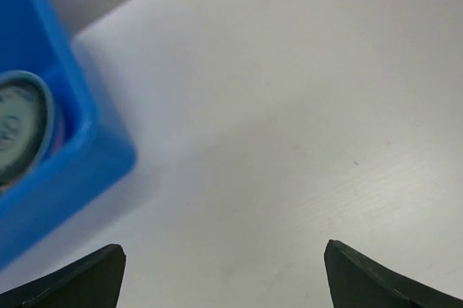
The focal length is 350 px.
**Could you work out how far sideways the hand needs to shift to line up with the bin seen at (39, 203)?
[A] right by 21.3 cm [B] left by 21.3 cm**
[B] left by 21.3 cm

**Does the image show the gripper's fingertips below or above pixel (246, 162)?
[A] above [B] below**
[B] below

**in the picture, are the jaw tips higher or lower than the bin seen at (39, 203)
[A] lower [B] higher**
[A] lower

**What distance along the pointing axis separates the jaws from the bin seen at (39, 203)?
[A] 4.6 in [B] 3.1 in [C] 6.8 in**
[C] 6.8 in

